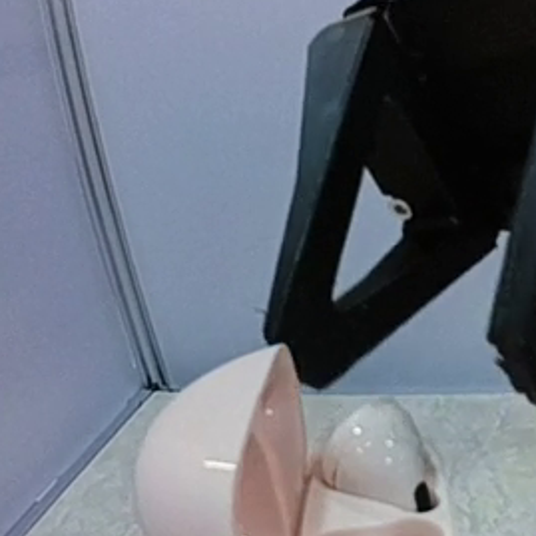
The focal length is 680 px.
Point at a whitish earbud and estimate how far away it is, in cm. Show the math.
Position in the image: (377, 457)
Endpoints: (331, 436), (432, 465)
Span in pixels = √((432 − 331)² + (465 − 436)²) = 105 px
Actual span ≈ 1.4 cm
Distance from the camera = focal length × actual span / span in pixels = 680 × 1.4 / 105 = 9.1 cm
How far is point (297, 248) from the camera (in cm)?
11.8
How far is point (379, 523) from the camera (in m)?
0.080
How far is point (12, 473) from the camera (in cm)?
71.3
